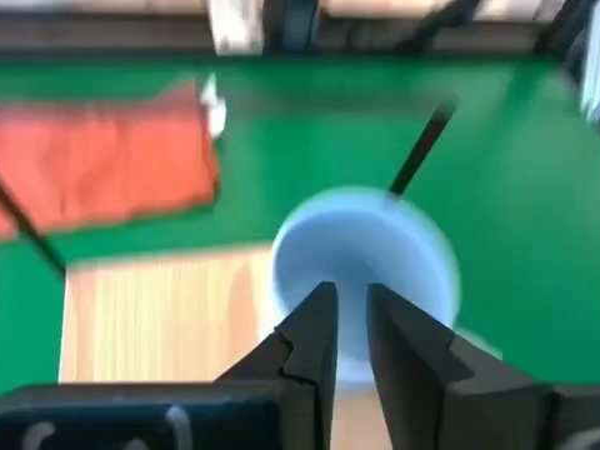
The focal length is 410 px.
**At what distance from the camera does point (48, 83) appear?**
38.6 centimeters

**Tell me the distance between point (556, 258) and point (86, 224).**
41.4 centimeters

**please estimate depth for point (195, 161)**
35.0 centimeters

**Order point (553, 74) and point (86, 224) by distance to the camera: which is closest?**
point (86, 224)

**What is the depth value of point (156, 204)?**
32.8 centimeters

